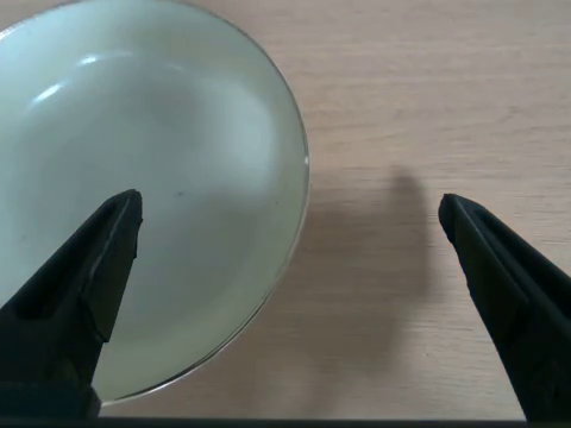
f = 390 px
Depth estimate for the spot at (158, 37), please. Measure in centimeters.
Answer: I'd estimate 14.4 cm.
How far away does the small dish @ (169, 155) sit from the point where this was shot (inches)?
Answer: I'd estimate 5.6 in.
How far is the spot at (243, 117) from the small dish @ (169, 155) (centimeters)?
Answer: 3.1 cm or so.
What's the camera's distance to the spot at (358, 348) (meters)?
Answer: The camera is 0.121 m from the spot at (358, 348).
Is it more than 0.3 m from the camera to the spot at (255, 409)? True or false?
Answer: False.
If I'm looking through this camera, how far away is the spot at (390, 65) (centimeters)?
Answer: About 15.3 cm from the camera.
